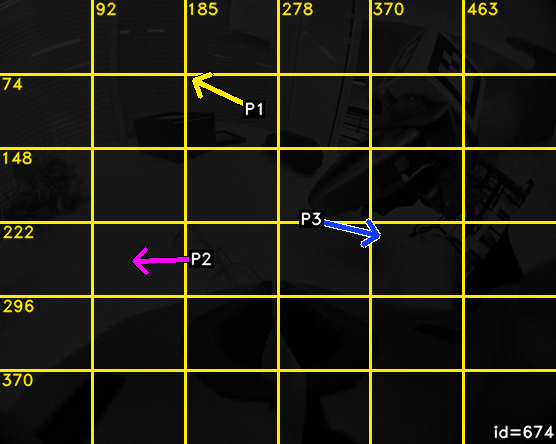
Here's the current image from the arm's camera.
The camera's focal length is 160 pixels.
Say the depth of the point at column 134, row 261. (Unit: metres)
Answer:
0.127 m.
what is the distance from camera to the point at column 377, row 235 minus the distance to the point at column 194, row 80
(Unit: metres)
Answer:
-0.320 m.
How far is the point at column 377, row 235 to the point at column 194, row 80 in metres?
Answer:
0.935 m.
